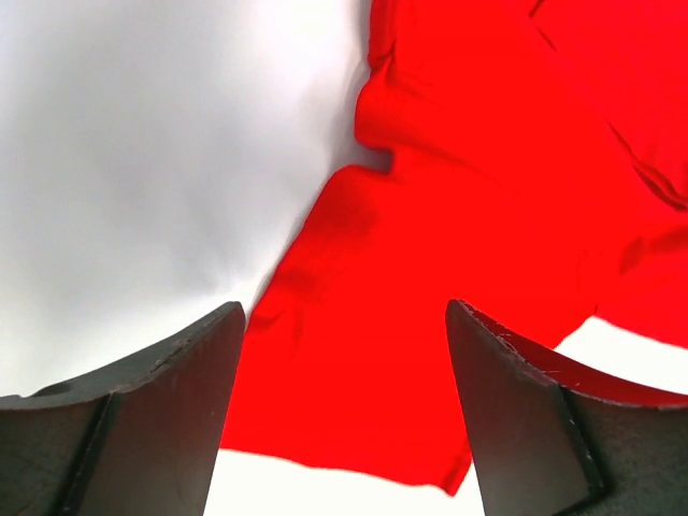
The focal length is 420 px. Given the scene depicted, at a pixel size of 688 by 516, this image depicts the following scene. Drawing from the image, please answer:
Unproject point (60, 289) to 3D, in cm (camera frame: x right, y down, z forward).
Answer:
(-9.6, 0.9, 14.0)

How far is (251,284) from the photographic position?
0.167m

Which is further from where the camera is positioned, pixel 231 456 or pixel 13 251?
pixel 231 456

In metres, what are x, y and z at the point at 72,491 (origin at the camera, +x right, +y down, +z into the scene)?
(-0.041, 0.034, 0.062)

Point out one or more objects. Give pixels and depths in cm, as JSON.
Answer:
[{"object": "red cloth", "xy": [430, 269], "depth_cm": 19.8}]

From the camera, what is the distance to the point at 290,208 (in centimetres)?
16.4

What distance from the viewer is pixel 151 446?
80 mm

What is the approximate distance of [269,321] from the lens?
0.574 feet

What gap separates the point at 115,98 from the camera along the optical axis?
0.129 metres

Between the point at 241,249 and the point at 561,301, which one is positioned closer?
the point at 241,249

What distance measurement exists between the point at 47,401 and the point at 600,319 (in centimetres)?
29.6

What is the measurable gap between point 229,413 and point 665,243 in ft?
0.908

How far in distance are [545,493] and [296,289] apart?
11.8 centimetres

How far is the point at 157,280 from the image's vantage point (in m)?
0.152

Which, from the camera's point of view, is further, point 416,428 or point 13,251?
point 416,428

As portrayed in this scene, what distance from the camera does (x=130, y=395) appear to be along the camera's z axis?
0.073 meters

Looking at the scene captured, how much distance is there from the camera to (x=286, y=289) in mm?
174

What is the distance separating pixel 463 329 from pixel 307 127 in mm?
91
